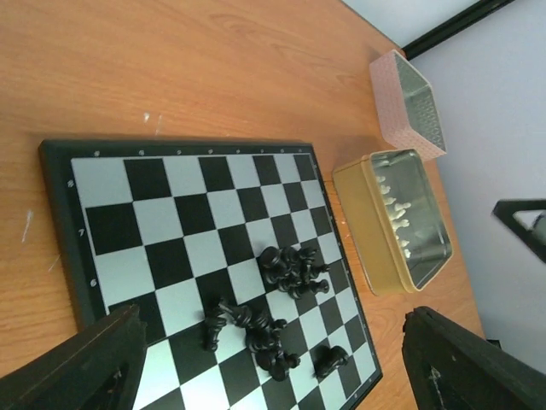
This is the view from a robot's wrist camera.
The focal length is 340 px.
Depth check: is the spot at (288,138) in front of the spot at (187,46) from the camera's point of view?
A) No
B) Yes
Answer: A) No
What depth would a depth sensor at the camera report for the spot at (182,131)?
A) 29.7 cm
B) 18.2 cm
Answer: A) 29.7 cm
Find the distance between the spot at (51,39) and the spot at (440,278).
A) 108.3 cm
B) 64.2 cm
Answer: B) 64.2 cm
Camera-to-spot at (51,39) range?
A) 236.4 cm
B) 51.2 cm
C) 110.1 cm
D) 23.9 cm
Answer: D) 23.9 cm
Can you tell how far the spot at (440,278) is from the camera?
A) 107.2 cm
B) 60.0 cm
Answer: B) 60.0 cm
